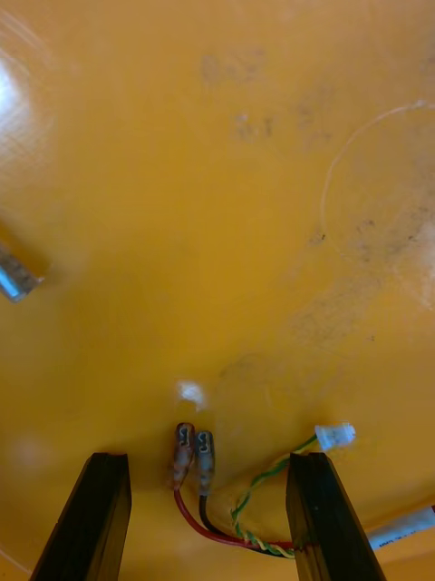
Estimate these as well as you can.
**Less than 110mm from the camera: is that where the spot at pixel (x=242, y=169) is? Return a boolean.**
true

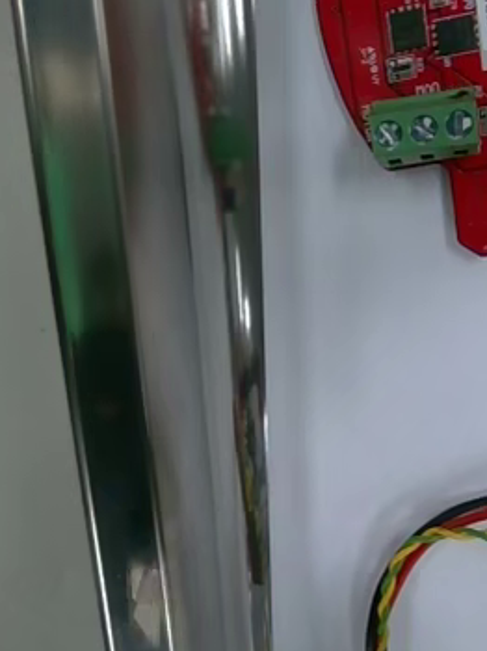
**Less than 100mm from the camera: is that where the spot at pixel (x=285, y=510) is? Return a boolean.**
false

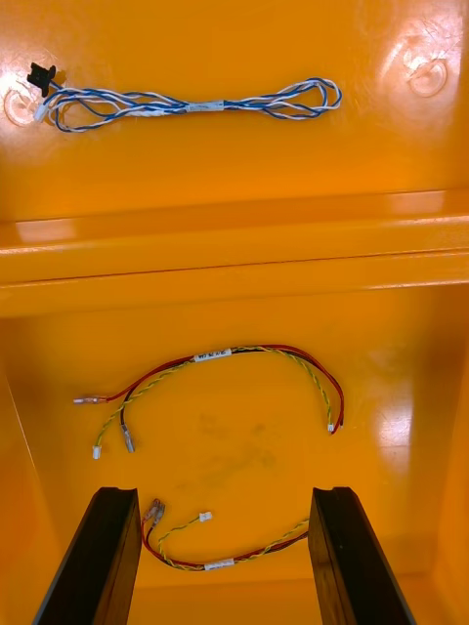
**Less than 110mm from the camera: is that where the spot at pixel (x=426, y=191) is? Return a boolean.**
false

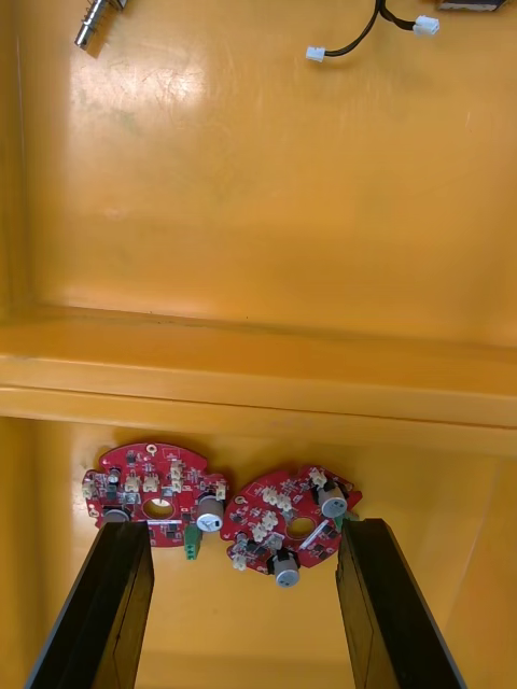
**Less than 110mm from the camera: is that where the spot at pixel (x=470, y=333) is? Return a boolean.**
false

